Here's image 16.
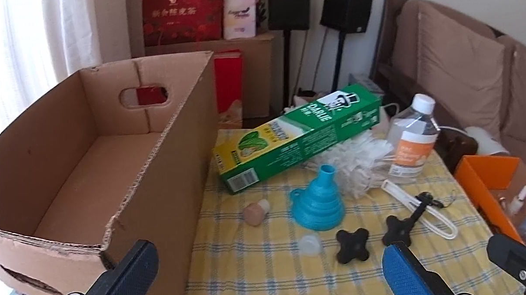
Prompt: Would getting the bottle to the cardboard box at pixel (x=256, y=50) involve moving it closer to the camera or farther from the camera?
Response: farther

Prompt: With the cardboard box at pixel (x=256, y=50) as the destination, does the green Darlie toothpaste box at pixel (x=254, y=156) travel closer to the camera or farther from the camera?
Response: farther

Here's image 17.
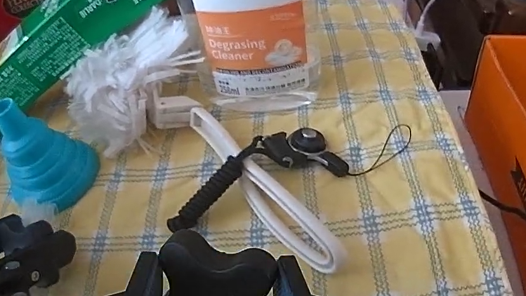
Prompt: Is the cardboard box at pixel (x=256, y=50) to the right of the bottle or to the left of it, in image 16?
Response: left

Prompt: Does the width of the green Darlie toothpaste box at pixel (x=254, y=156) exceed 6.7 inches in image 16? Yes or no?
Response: no

